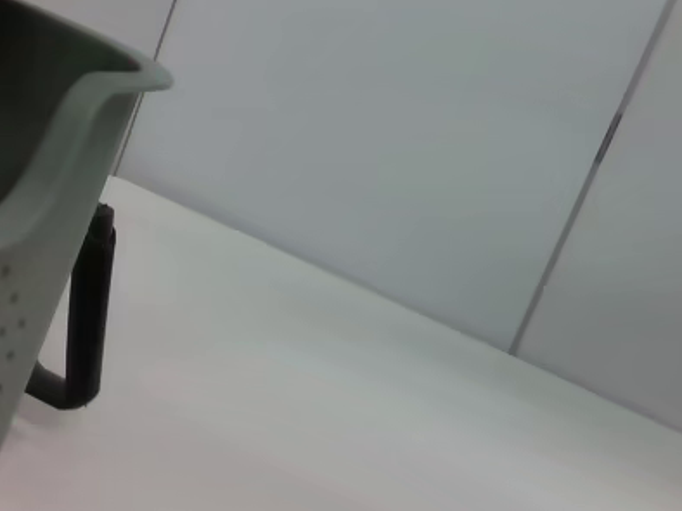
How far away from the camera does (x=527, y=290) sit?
88.5cm

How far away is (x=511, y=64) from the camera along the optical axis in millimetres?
860

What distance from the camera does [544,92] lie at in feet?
2.81

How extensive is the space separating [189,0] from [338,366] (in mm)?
391

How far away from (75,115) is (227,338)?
17.06 inches

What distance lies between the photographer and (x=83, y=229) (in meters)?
0.31

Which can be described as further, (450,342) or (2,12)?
(450,342)

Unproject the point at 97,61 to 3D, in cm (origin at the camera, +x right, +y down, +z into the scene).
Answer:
(-7.6, -6.1, 33.2)

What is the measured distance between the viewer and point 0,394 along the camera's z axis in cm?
30.5

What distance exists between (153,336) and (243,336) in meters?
0.07

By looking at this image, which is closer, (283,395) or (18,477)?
(18,477)

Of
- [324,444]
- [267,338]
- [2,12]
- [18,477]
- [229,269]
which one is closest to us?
[2,12]

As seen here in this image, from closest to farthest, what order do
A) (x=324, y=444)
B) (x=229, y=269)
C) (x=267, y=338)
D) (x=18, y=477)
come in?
(x=18, y=477), (x=324, y=444), (x=267, y=338), (x=229, y=269)

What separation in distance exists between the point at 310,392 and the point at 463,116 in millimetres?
327

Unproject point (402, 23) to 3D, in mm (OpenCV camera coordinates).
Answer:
(52, -195, 878)

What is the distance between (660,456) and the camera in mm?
792

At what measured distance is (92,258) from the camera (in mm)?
454

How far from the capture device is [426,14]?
871 mm

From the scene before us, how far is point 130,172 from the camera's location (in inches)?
38.00

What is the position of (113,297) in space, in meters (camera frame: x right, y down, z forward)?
(-0.144, 0.026, 0.676)

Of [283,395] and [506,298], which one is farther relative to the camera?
[506,298]

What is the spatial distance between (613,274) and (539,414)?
158mm

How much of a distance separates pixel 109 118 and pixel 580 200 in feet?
2.09
